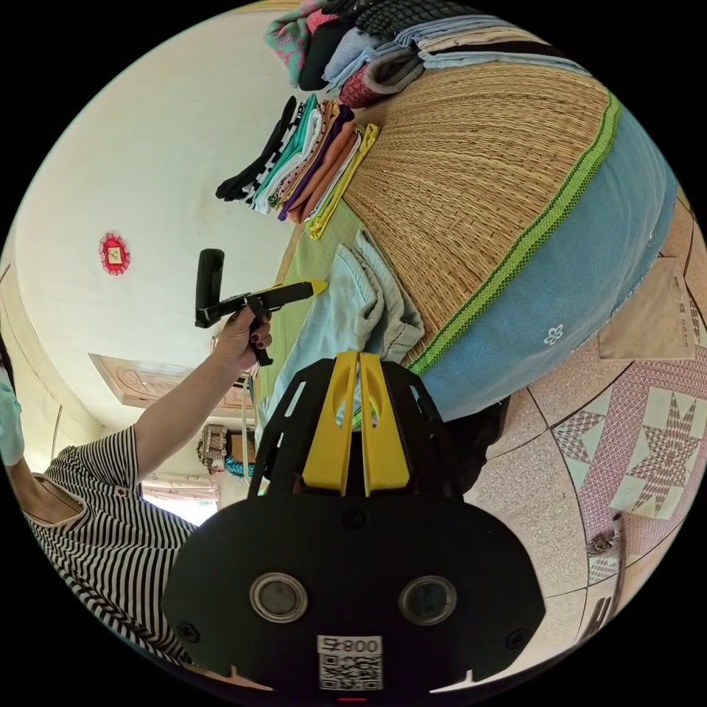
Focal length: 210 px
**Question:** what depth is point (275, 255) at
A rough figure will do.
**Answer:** 41 in.

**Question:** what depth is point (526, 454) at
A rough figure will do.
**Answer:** 20 in.

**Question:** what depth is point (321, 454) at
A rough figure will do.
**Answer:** 3 in.

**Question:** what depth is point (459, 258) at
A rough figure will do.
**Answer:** 6 in.

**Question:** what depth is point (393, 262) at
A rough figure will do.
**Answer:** 9 in.

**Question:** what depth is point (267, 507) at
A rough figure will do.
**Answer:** 2 in.

